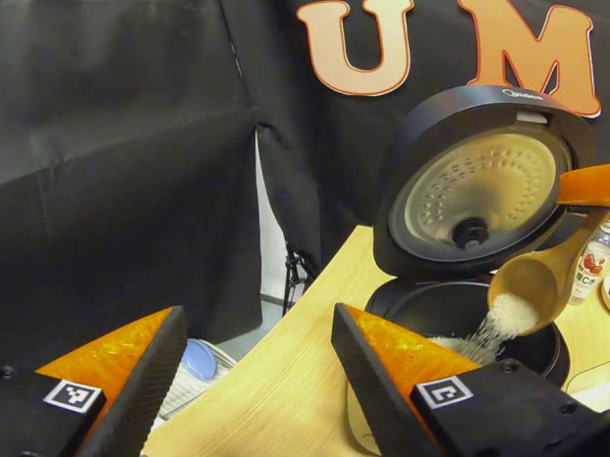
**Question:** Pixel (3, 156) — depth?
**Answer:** 0.323 meters

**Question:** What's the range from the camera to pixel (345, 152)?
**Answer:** 0.939 meters

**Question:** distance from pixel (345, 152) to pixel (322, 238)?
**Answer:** 0.419 meters

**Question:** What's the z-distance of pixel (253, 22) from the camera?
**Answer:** 0.830 meters

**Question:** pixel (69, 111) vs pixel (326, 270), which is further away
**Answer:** pixel (326, 270)

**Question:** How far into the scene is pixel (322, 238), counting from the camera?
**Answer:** 1.217 meters

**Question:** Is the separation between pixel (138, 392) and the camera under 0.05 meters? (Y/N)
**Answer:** N

